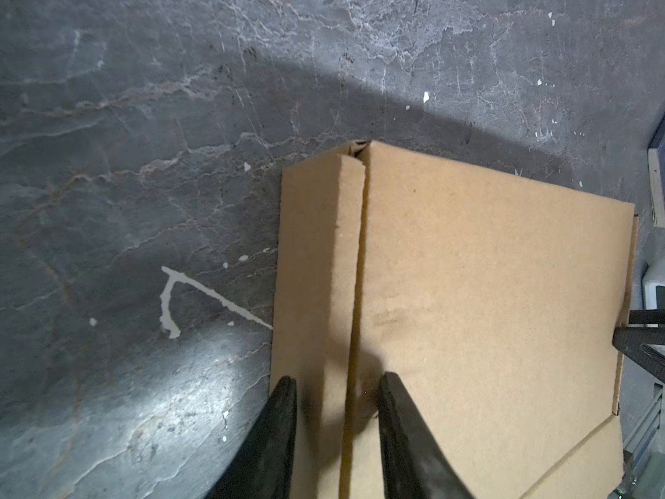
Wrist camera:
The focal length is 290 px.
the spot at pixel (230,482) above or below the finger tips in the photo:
below
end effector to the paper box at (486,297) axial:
3.6cm
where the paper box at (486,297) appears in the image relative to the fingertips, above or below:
above
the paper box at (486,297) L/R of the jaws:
right
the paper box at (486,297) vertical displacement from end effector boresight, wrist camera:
0.8cm up
